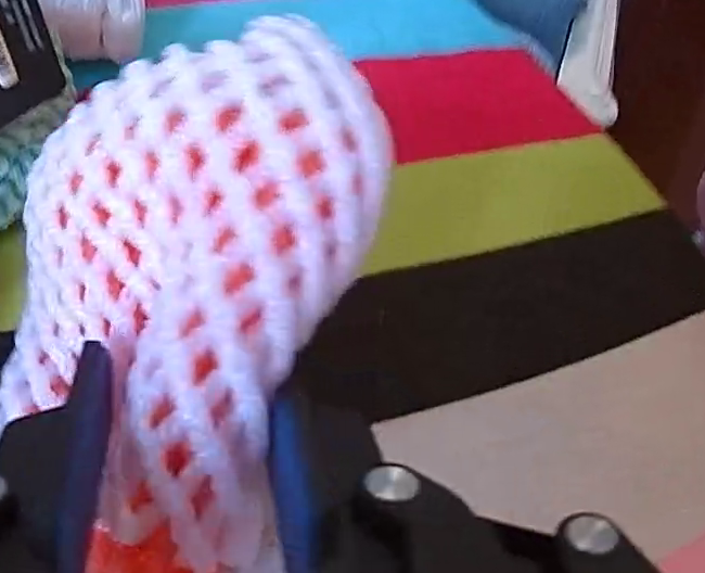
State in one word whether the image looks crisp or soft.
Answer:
Soft
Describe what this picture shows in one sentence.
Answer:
A black gripper with blue-edged fingers holds a white mesh sleeve with something orange-red inside, above a surface covered with colourful striped cloth.
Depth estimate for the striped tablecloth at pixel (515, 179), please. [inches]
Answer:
about 9.0 inches
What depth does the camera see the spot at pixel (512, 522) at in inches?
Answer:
about 5.8 inches
